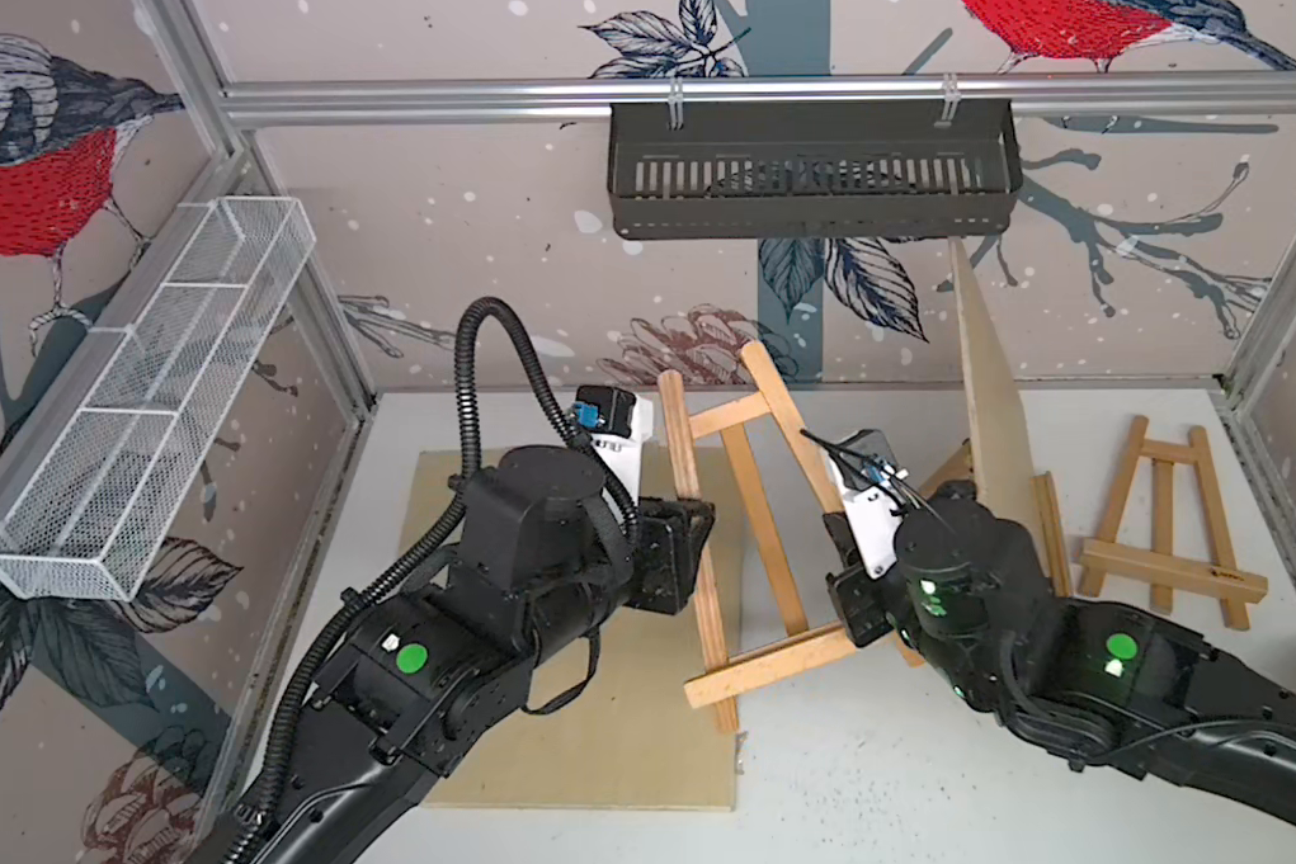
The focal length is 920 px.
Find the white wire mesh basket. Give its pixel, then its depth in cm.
(81, 529), 70.6 cm
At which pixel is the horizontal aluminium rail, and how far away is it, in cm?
(950, 103), 91.6 cm
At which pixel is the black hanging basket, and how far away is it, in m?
(692, 170), 1.078 m
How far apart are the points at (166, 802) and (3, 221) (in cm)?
53.7
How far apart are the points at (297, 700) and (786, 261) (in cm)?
82.4
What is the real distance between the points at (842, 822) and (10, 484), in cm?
72.9
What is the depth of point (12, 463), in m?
0.683
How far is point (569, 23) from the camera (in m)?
0.912
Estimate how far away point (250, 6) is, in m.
0.894
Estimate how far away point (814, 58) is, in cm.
95.0
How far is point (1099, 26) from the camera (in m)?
0.917
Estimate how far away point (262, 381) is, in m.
1.068
